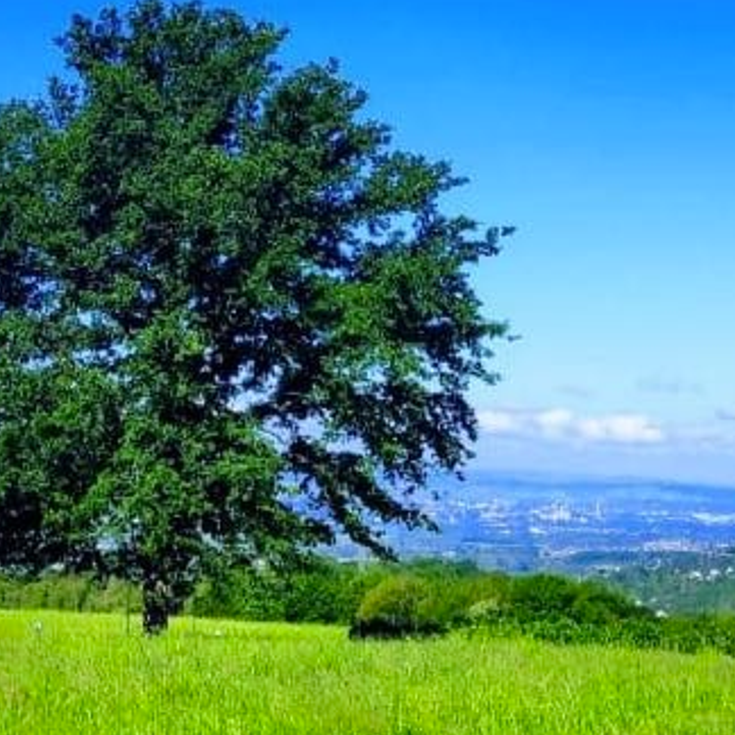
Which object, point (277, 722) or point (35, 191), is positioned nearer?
point (277, 722)

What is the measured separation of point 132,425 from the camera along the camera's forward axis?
2618 cm

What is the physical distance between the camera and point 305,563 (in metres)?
28.9

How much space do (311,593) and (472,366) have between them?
46201 millimetres

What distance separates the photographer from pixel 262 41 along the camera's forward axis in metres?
30.4

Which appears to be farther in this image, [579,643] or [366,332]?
[366,332]

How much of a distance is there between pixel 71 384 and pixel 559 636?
1061 centimetres

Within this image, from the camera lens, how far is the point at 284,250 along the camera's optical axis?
1073 inches

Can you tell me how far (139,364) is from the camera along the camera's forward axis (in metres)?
26.6

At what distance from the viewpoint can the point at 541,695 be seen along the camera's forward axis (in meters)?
11.4

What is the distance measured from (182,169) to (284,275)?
291 centimetres

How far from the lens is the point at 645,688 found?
39.3 feet

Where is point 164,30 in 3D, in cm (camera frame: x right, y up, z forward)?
(-442, 735, 3035)

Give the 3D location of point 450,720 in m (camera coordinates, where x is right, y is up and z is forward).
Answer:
(0.61, -2.57, 10.17)

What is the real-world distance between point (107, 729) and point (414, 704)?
2448 millimetres

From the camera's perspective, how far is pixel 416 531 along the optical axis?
100 ft

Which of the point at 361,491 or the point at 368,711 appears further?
the point at 361,491

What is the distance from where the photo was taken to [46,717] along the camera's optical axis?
32.5ft

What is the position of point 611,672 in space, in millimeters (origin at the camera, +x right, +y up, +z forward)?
(2307, -2884, 13119)

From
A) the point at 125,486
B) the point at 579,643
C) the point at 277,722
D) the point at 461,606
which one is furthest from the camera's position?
the point at 461,606

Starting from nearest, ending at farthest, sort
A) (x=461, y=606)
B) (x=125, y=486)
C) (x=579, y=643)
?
(x=579, y=643), (x=125, y=486), (x=461, y=606)

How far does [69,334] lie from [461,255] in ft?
26.8

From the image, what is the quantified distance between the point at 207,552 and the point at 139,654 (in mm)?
13719
